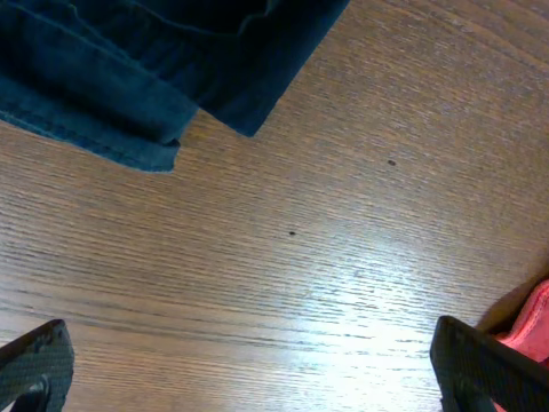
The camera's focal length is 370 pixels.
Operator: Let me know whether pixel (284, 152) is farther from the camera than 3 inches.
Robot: yes
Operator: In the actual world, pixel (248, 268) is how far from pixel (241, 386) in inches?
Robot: 2.9
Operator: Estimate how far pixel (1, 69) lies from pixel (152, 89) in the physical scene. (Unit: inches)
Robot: 1.5
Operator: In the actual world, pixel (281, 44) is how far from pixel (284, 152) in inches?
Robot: 2.5
